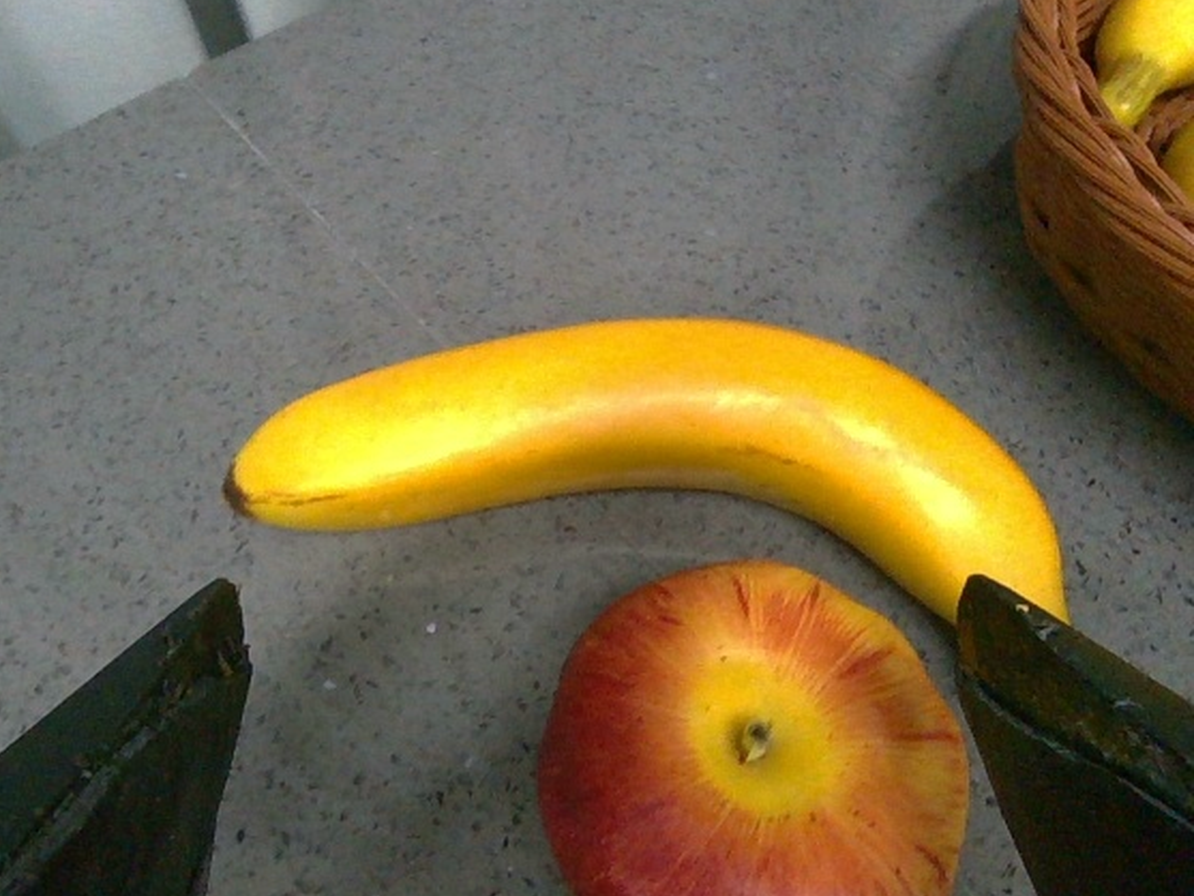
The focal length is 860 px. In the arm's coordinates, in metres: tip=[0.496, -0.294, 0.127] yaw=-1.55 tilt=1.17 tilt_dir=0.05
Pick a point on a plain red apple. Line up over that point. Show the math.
Plain red apple: pixel (753, 747)
Spot straight below the gripper: (576, 700)
Error right in the image ≈ 0.026 m
Error up in the image ≈ -0.008 m
Image right, in the arm's axes = (cos(yaw), sin(yaw)) = (cos(-1.55), sin(-1.55)) = (0.021, -1.000)
Image up, in the arm's axes = (-sin(yaw), cos(yaw)) = (1.000, 0.021)
Move = error right · image right + error up · image up = 0.026 · (0.021, -1.000) + (-0.008) · (1.000, 0.021) = (-0.007, -0.026) m
Goal = tip + move = (0.496, -0.294) + (-0.007, -0.026) = (0.489, -0.320) m
Distance to move = √((-0.007)² + (-0.026)²) = 0.027 m
Lined up already (within 0.02 m)? 0.027 ≥ 0.02, so no
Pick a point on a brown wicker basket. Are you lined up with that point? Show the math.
Brown wicker basket: pixel (1105, 217)
Spot straight below the gripper: (576, 700)
Error right in the image ≈ 0.123 m
Error up in the image ≈ 0.106 m
Image right, in the arm's axes = (cos(yaw), sin(yaw)) = (cos(-1.55), sin(-1.55)) = (0.021, -1.000)
Image up, in the arm's axes = (-sin(yaw), cos(yaw)) = (1.000, 0.021)
Move = error right · image right + error up · image up = 0.123 · (0.021, -1.000) + 0.106 · (1.000, 0.021) = (0.109, -0.121) m
Goal = tip + move = (0.496, -0.294) + (0.109, -0.121) = (0.605, -0.415) m
Distance to move = √(0.109² + (-0.121)²) = 0.163 m
Lined up (within 0.02 m)? 0.163 ≥ 0.02, so no
